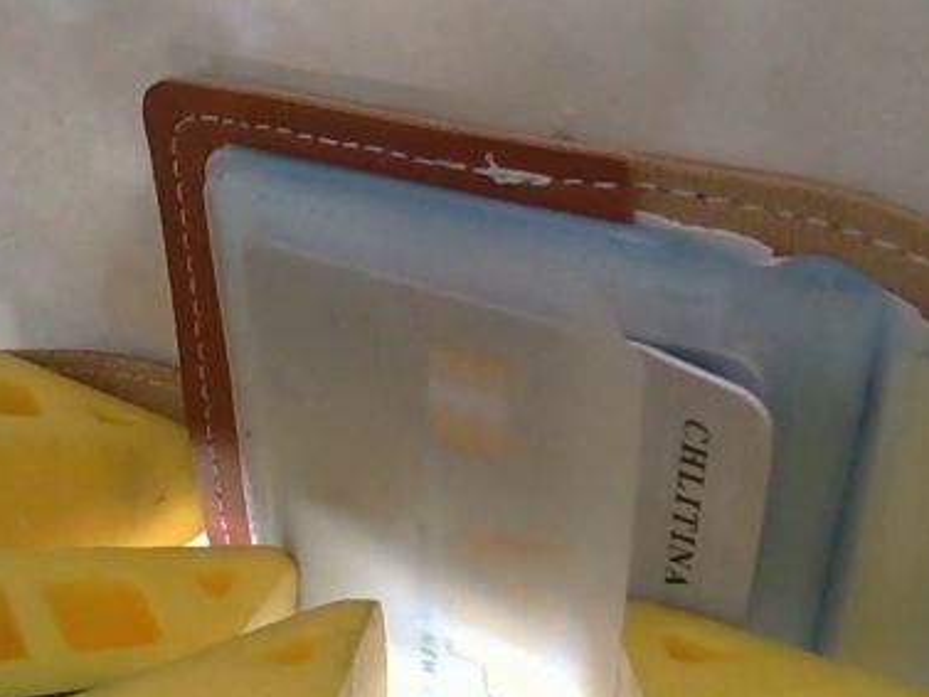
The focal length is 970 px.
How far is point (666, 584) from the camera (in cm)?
8.8
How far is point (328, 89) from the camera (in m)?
0.100
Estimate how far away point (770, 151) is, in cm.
8.0
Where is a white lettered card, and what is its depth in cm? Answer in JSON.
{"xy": [710, 503], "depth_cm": 8.4}
